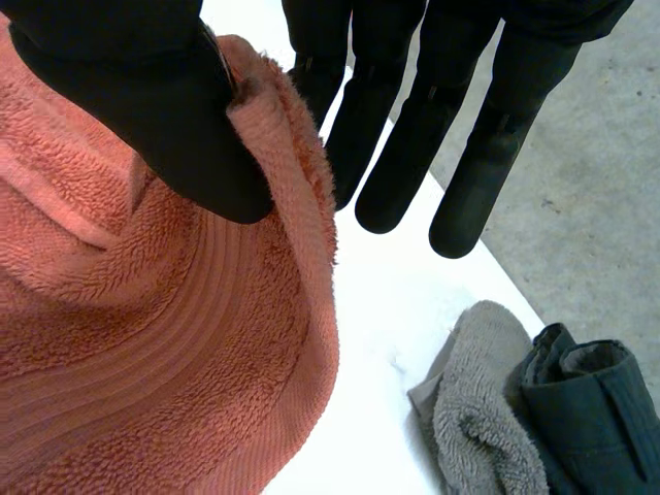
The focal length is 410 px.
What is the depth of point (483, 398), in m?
0.244
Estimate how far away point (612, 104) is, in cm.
53.1
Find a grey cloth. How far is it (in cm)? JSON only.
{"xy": [487, 454], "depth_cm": 24.6}
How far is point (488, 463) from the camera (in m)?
0.244
